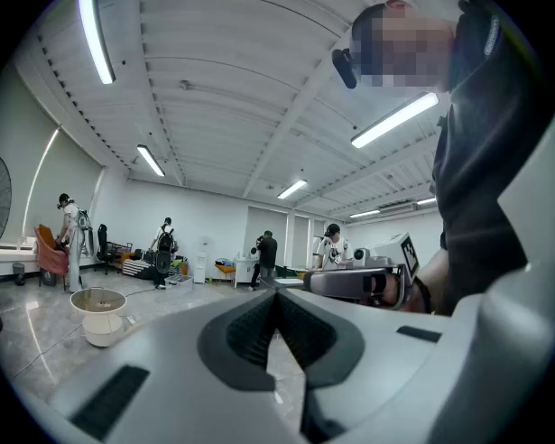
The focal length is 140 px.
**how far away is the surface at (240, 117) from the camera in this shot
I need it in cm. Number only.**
158.8

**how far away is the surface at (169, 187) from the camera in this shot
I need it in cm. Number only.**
335.4

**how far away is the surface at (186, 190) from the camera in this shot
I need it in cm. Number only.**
357.2

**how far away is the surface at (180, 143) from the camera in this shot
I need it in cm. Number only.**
203.0

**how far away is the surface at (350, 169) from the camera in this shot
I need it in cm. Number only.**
254.2

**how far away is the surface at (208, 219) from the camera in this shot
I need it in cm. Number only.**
376.1

